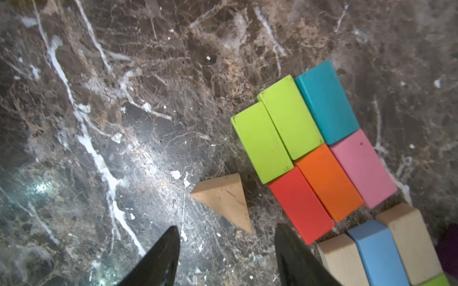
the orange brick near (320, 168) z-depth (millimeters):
136
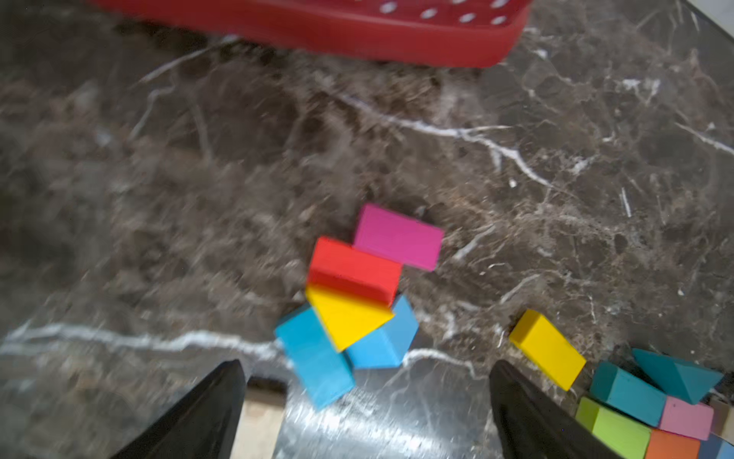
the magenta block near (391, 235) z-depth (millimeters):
175
